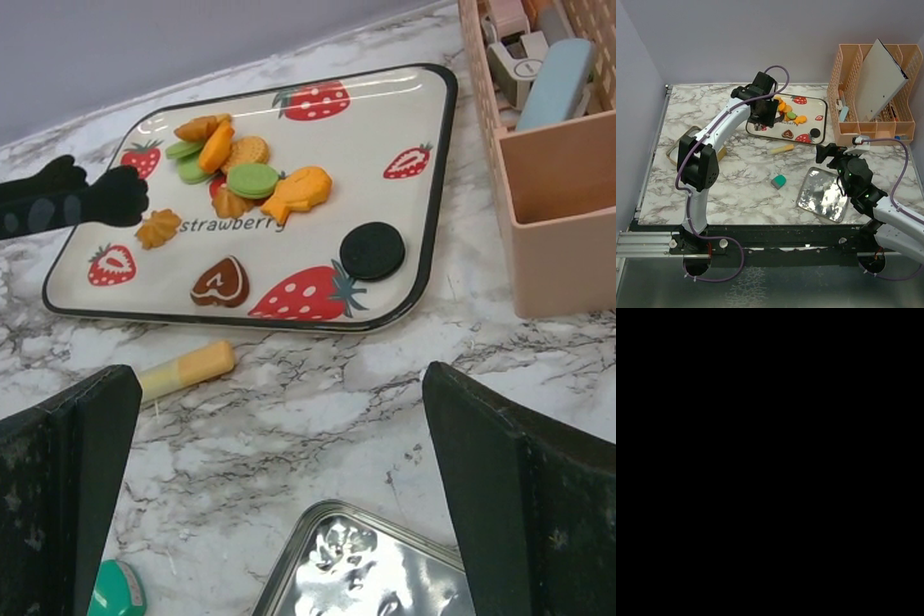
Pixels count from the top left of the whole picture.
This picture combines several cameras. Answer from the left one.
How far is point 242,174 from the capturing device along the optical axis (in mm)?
435

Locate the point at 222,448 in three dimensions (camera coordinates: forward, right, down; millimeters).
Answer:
(329, -56, 93)

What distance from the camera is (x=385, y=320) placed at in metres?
0.317

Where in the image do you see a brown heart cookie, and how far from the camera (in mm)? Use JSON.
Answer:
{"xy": [221, 281], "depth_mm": 390}

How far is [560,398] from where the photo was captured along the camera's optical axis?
27.5cm

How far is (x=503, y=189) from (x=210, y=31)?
1.452ft

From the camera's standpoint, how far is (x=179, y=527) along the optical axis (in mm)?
311

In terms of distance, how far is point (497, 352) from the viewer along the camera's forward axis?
0.300 m

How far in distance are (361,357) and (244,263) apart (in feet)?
0.437

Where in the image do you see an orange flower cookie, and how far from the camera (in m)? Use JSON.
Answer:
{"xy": [157, 230], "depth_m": 0.456}

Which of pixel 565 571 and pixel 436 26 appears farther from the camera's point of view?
pixel 436 26

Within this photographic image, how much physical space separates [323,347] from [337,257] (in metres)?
0.072

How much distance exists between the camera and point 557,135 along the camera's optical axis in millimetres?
263

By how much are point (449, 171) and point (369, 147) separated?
7.6 centimetres

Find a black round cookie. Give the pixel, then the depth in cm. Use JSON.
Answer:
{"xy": [371, 251], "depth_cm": 35.2}

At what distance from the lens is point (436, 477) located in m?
0.275

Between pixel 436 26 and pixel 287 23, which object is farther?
pixel 287 23

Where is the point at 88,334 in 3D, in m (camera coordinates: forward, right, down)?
(0.431, -0.191, 0.023)

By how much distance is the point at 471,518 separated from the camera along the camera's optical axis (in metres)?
0.109
